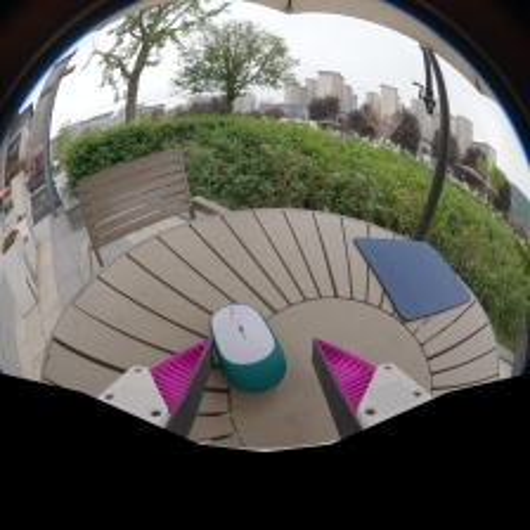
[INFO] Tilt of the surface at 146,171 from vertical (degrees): 22°
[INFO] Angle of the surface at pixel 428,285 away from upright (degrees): 89°
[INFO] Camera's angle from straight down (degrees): 51°
